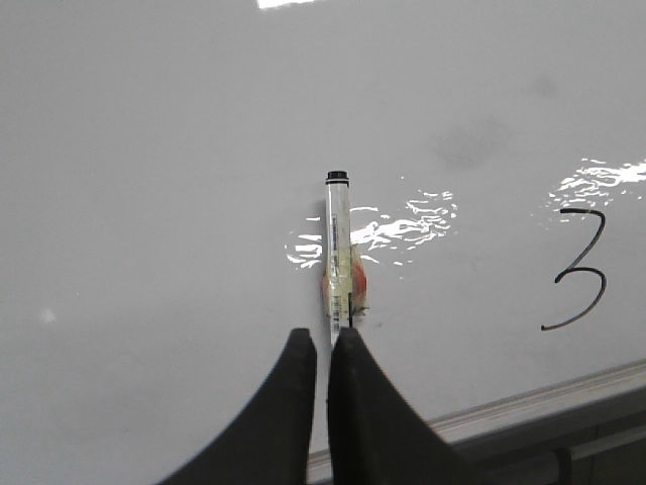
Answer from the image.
How far does the camera sit from the surface at column 555, row 246? Report lengths in centimetres. Number only.
35.5
Say the depth of the surface at column 171, row 273. Report lengths in centimetres. Number only.
32.6
Depth to the surface at column 568, row 37, please. Report lengths in centimetres. Number only.
37.1
I'd like the distance from the camera to the surface at column 213, row 68. Report lengths in centimetres. Number only.
34.3
Which has the larger distance to the camera, the surface at column 381, row 432 or the surface at column 359, row 37?
surface at column 359, row 37
Not the pixel distance, the real one: how far is the surface at column 381, row 432 from the surface at column 213, row 68? Report lengths in centimetres. Number only.
31.4
If you stretched a string from the surface at column 359, row 37 straight to the surface at column 133, row 295, how long would it be? Report lengths in centimetres. Number only.
23.4
What's the camera depth reading for the surface at column 133, row 295? Report lengths in centimetres. Number only.
32.2
